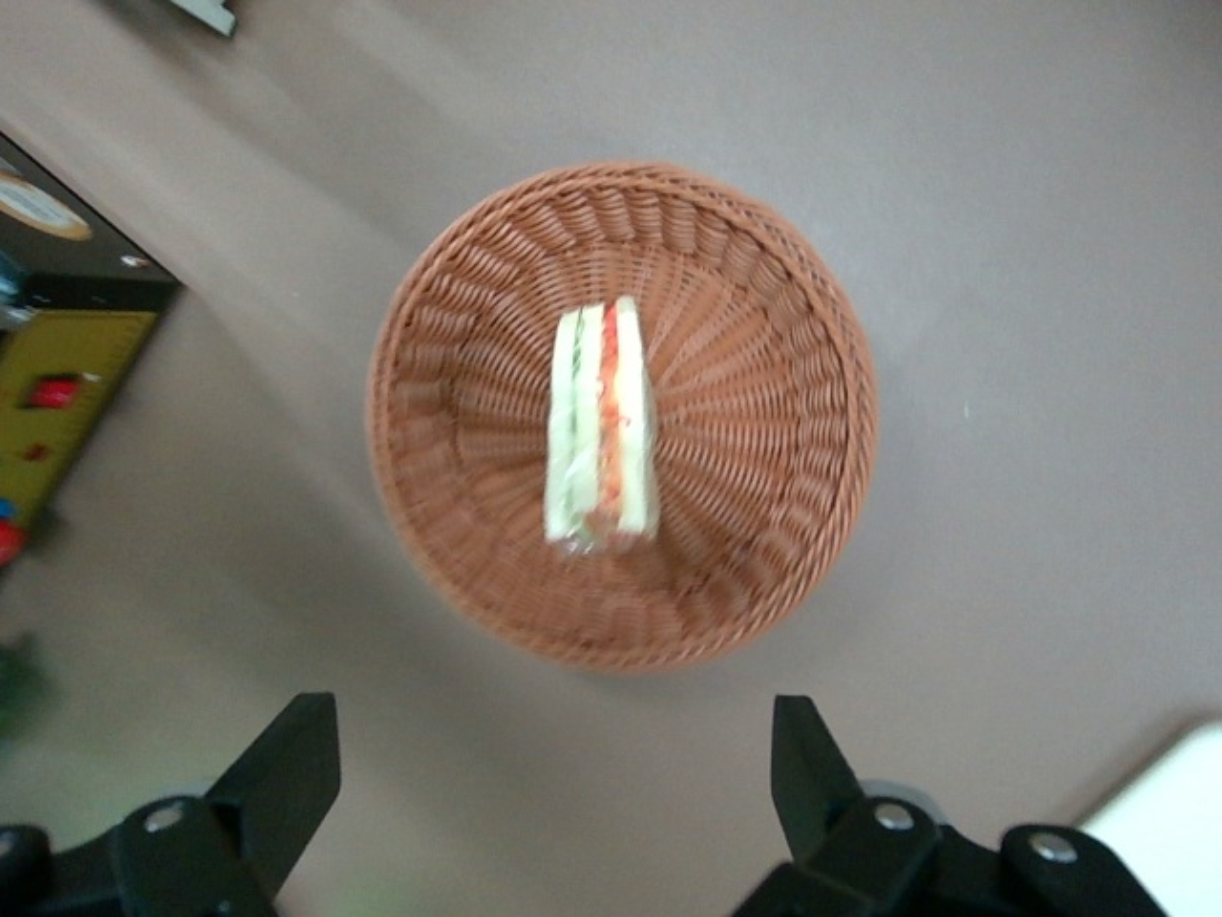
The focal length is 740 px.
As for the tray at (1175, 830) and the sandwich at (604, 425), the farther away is the tray.
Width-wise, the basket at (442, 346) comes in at 0.29m.
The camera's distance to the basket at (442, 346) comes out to 0.46m.
